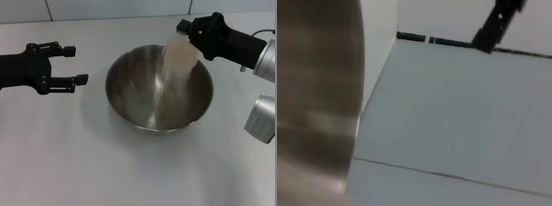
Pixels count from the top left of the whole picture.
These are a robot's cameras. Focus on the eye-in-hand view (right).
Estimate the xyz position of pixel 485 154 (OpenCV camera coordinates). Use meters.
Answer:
(0.120, 0.087, 0.607)

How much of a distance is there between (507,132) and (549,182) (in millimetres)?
118

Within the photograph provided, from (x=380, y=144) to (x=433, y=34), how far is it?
366 millimetres

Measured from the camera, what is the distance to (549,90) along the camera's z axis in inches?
29.53

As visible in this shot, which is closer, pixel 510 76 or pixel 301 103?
pixel 301 103

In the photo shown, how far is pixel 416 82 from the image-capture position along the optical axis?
2.495 feet

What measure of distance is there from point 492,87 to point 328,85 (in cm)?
51.9

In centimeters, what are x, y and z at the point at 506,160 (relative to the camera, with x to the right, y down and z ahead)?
(15.1, 9.6, 59.9)

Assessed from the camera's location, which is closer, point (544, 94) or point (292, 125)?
point (292, 125)

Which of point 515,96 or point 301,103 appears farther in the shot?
point 515,96

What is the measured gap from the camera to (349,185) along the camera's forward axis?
55.0 cm

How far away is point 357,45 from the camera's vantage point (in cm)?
27.1

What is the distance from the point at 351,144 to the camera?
304 millimetres

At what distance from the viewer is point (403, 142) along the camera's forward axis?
0.623 metres

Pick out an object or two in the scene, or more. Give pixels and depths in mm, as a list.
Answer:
- thin dark strip (454, 43): 875 mm

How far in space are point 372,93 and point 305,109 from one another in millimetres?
443

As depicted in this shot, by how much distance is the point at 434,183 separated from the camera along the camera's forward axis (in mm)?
558

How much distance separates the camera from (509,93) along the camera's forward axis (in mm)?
737
